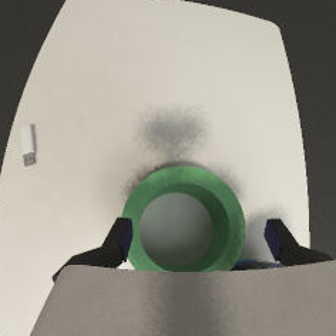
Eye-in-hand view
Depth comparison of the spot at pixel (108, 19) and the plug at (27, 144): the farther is the spot at pixel (108, 19).
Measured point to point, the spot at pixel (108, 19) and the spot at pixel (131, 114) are 17 centimetres apart.
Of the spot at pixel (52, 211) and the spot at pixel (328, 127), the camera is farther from the spot at pixel (328, 127).
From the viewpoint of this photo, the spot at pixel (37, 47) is 28 centimetres away.
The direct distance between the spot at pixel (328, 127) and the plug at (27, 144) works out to 40 centimetres.
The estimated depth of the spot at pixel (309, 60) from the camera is 34 centimetres.
